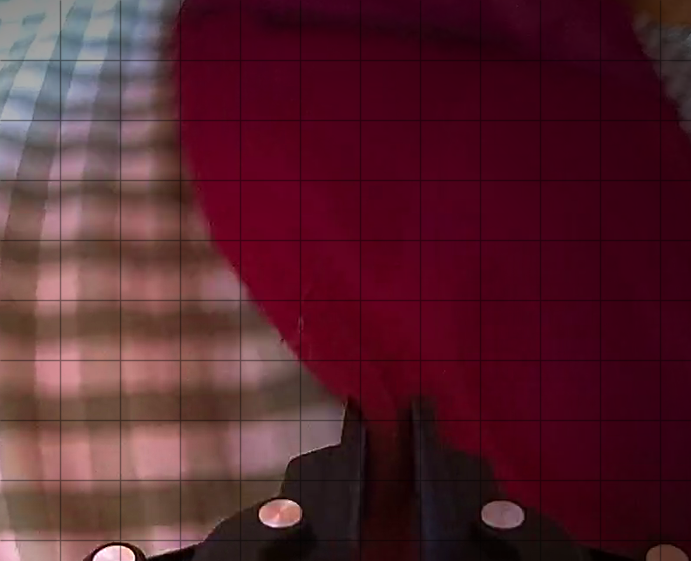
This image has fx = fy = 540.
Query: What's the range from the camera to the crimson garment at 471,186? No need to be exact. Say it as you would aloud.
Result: nine inches
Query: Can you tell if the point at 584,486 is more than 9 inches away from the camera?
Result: no
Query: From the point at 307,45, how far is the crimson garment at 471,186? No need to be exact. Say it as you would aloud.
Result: five inches
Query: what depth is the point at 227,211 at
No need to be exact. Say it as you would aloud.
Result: seven inches
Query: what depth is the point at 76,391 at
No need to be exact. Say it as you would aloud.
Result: six inches
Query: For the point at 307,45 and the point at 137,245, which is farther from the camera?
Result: the point at 307,45
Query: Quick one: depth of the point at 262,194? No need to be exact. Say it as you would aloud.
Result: eight inches
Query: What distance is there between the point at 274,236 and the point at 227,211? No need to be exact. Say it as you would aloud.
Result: one inch
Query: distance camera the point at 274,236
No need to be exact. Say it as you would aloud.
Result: seven inches
